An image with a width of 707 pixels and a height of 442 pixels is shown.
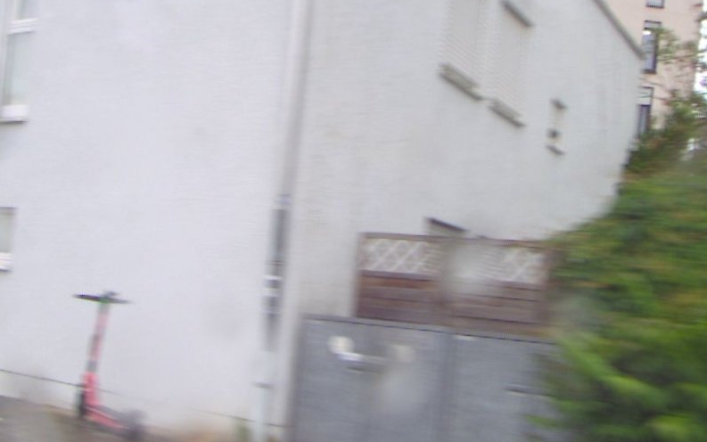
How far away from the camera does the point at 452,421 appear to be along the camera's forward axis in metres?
6.64

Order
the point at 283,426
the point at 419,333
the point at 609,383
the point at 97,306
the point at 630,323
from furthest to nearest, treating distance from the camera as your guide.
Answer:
the point at 97,306
the point at 283,426
the point at 419,333
the point at 630,323
the point at 609,383

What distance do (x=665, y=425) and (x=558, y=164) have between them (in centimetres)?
825

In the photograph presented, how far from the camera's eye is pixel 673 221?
5.82 meters

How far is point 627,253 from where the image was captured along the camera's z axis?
598 centimetres

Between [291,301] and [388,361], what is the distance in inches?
41.5

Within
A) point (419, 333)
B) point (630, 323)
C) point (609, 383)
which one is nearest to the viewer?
point (609, 383)

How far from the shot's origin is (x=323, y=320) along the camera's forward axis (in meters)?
7.44

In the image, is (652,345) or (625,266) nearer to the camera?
(652,345)

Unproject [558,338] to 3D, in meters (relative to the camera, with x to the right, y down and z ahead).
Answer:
(1.50, 0.83, 6.43)

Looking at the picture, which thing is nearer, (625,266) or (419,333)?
(625,266)

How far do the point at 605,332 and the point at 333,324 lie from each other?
2.50m

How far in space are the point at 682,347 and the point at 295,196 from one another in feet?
11.7

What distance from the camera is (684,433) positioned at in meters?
5.02

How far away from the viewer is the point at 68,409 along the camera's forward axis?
29.0 feet

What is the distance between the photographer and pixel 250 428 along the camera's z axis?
7.59 m

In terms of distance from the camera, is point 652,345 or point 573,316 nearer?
point 652,345

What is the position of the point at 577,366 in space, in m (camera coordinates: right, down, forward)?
(1.48, 0.94, 5.82)

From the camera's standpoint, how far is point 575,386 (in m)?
6.11

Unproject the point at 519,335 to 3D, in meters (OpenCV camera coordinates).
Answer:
(1.31, 0.87, 6.89)

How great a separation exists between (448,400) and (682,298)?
6.27 ft

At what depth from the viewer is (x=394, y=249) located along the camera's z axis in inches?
353

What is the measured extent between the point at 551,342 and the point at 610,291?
59cm
